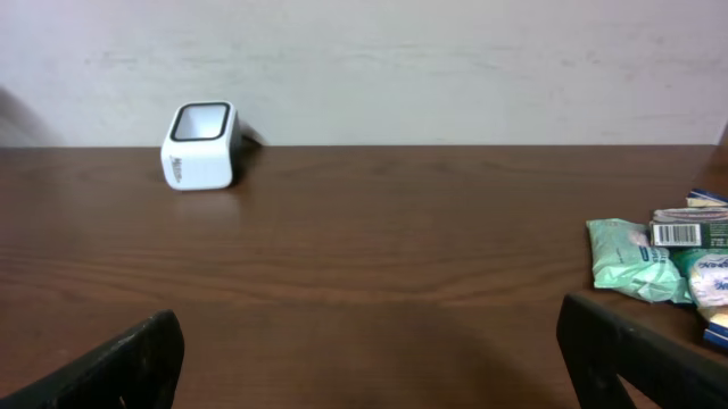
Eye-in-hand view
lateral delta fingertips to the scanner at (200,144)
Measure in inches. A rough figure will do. 8 inches left
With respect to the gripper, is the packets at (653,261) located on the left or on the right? right
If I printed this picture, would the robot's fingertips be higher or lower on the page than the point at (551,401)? higher
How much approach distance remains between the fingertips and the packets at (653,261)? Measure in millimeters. 192 millimeters
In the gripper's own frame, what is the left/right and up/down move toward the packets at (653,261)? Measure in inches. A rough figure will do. 10 inches right; 4 inches down
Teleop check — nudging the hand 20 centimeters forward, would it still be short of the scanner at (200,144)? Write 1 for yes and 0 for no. 1
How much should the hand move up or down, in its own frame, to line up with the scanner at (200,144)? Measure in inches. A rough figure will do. 2 inches down
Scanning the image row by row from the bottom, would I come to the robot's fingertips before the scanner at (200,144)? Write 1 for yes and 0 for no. 1
